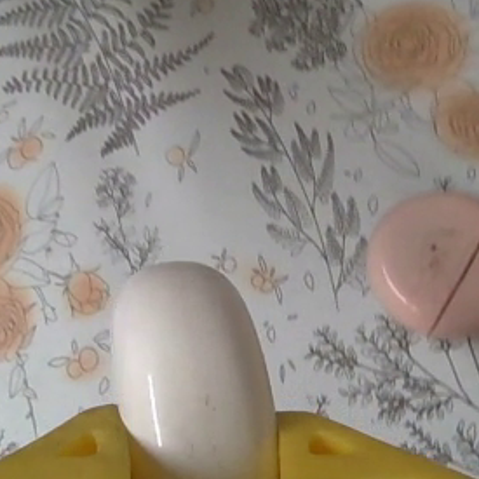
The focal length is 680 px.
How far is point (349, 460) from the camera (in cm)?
7.5
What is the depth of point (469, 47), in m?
0.265
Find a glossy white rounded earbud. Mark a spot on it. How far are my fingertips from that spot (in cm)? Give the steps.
Where the fingertips would meet: at (203, 448), depth: about 9.3 cm
Glossy white rounded earbud: at (190, 399), depth: about 8.2 cm
Forward = object depth - fingertip depth = 8.2 - 9.3 = -1.1 cm
Right of the fingertips: about -0.2 cm
Down from the fingertips: about -1.0 cm
Straight-line distance = sqrt(forward^2 + right^2 + down^2) = sqrt((-1.1)^2 + (-0.2)^2 + (-1.0)^2) = 1.5 cm
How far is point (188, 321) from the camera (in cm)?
9.0
